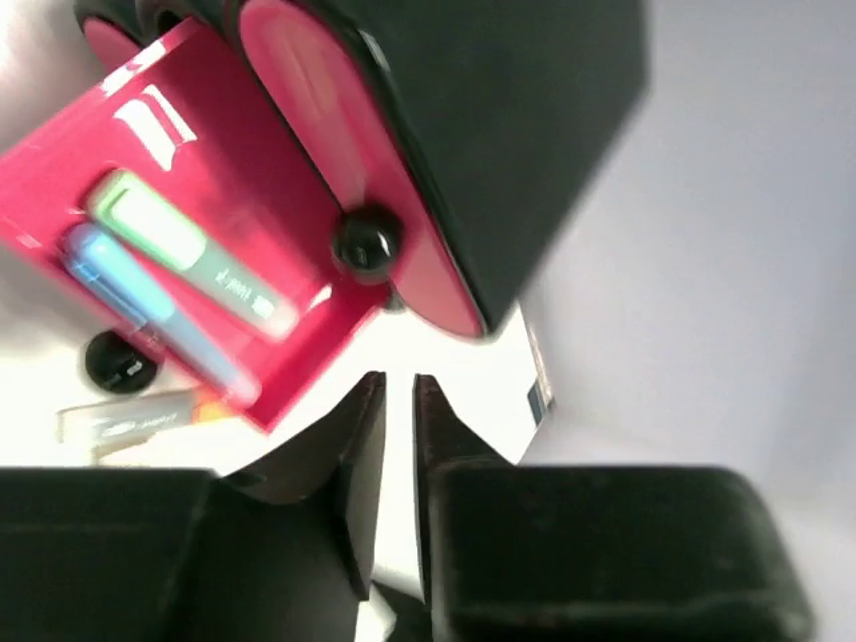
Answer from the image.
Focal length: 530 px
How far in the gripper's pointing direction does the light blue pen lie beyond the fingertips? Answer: ~2.4in
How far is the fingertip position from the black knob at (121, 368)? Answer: ~5.4in
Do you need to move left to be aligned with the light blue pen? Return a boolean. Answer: true
